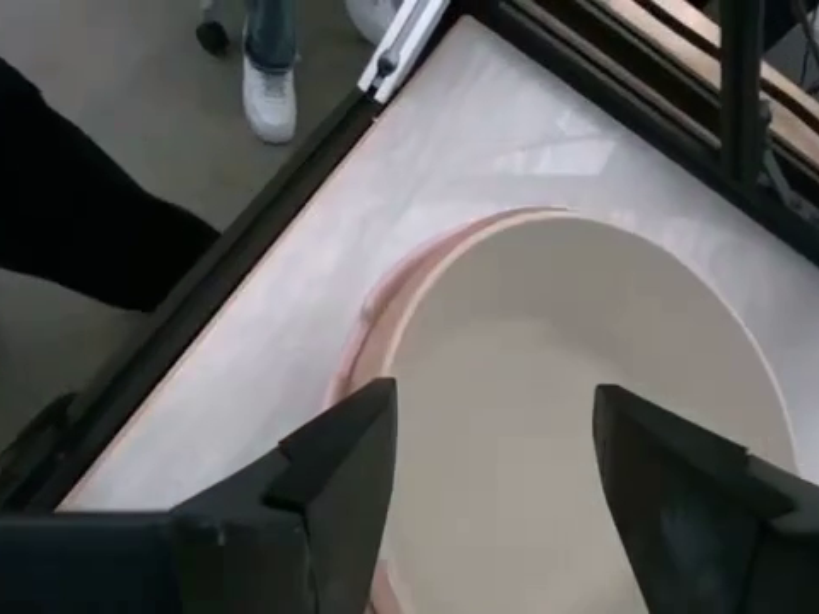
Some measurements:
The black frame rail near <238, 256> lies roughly 18.4 cm from the fingertips.
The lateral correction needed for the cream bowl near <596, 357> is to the right.
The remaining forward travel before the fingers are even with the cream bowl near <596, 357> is 12.7 cm.
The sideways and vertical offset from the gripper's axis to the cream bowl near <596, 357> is 5.7 cm to the right and 5.0 cm down.
